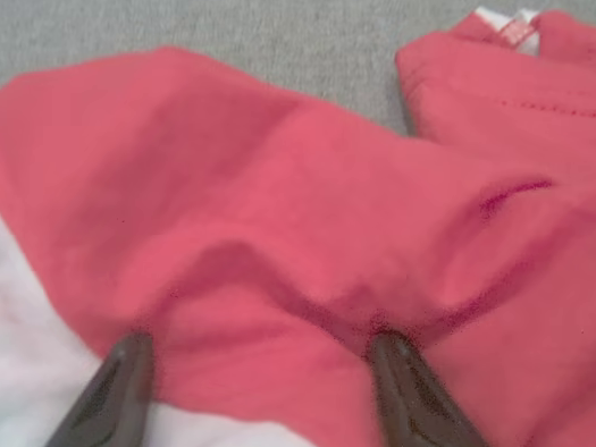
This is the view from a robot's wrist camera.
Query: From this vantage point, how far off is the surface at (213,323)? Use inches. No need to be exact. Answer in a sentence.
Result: The surface at (213,323) sits 4 in from the camera.
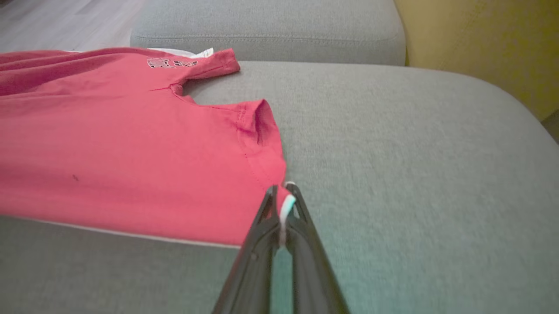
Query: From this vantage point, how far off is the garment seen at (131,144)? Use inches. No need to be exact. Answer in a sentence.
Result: The garment seen at (131,144) sits 7 in from the camera.
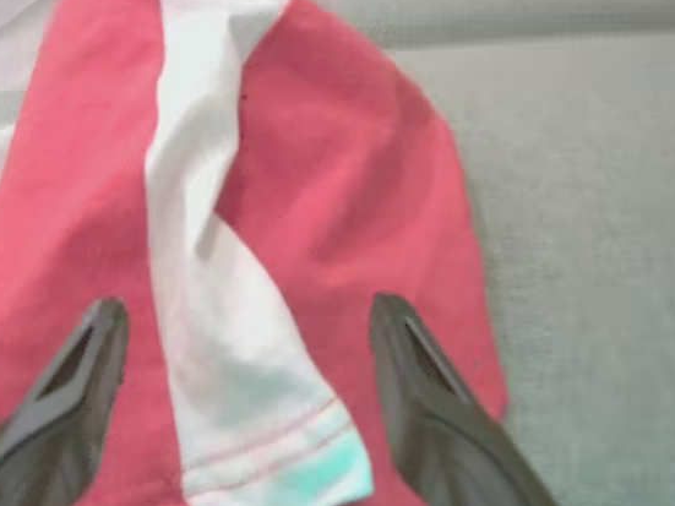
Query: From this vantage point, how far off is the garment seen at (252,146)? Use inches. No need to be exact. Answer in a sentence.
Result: The garment seen at (252,146) sits 6 in from the camera.
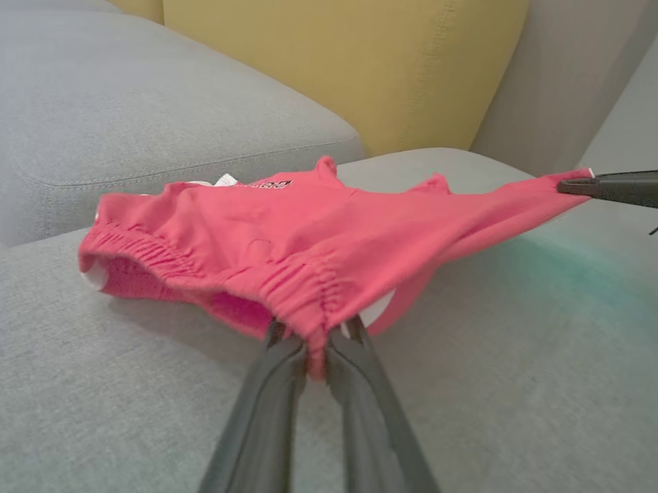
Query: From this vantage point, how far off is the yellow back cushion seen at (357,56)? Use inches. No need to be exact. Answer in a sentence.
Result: The yellow back cushion seen at (357,56) sits 28 in from the camera.
